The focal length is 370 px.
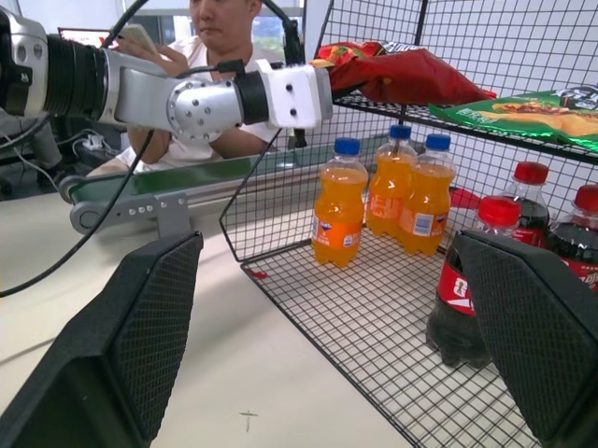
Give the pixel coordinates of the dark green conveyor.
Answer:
[187,176]

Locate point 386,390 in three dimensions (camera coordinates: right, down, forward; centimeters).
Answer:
(7.9, 14.5, 31.6)

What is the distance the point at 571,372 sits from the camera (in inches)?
2.41

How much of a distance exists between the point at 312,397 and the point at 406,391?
82 mm

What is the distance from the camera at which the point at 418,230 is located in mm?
487

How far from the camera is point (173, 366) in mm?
78

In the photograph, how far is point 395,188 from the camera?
1.683ft

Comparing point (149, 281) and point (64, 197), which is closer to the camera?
point (149, 281)

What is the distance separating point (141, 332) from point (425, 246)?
48.2 cm

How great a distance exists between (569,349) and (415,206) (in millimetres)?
434

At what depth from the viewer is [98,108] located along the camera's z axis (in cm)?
28.2

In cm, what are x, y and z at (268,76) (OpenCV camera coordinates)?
(-2.2, -12.6, 31.3)

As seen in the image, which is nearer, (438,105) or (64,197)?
(438,105)

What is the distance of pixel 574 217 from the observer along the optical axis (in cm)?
34.0

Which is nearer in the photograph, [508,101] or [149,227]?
[508,101]

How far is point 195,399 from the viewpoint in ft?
0.98

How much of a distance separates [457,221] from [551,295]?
553 mm

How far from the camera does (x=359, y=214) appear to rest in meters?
0.45
